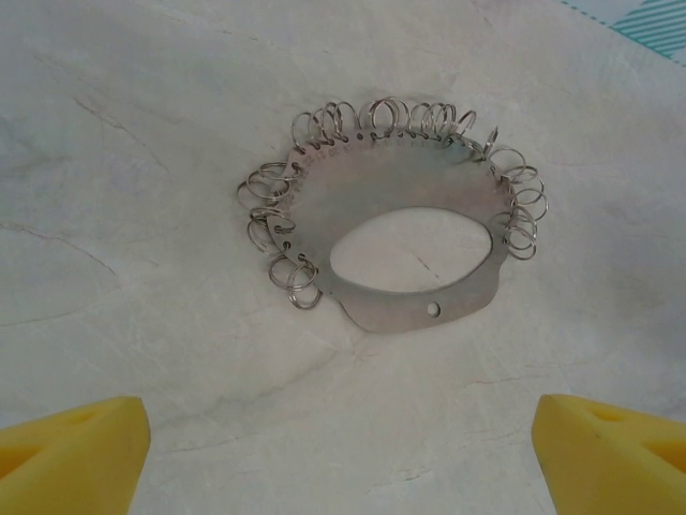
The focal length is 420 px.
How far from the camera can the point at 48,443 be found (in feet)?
0.231

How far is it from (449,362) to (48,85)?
244 mm

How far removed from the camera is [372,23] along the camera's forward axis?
0.892 feet

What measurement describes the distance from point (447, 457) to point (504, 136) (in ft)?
0.705

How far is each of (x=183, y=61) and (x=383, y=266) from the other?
151 mm

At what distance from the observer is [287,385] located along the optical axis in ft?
0.663

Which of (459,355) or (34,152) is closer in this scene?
(34,152)

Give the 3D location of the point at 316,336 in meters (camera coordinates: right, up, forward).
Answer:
(-0.010, -0.039, 0.213)

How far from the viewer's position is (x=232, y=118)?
0.721 feet

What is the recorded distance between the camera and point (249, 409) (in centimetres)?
19.3

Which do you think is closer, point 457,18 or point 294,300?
point 294,300

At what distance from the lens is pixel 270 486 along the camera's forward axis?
189mm

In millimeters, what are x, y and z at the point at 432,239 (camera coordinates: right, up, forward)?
(58, 12, 254)

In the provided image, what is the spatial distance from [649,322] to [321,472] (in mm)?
277

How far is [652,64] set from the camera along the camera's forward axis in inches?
15.69

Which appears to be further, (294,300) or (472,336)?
(472,336)

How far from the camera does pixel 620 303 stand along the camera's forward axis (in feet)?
1.014
